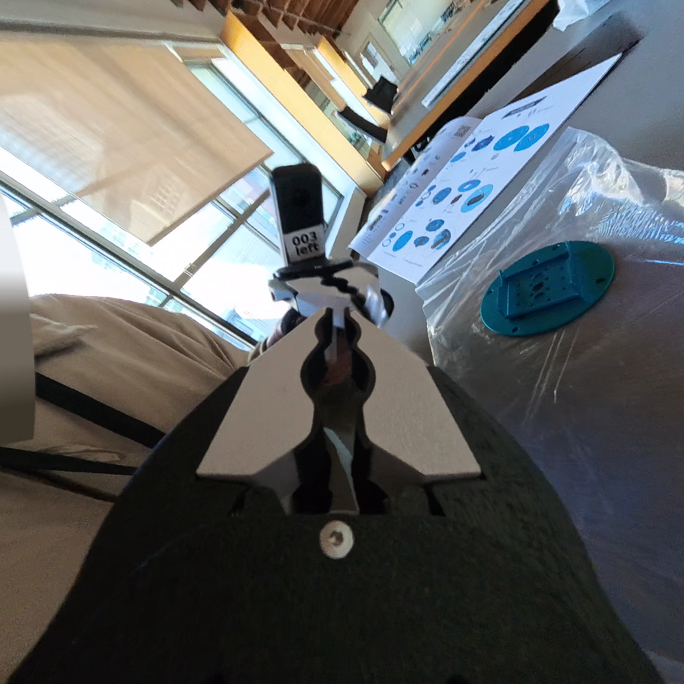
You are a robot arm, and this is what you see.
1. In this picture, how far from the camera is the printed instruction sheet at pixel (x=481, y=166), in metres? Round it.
0.38
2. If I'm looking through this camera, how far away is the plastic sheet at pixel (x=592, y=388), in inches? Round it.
6
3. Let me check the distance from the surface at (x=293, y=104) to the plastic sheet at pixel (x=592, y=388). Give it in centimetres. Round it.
515
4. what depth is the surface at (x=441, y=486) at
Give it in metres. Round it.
0.06
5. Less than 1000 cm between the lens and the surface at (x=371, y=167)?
Yes
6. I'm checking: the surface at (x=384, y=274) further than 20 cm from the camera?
Yes
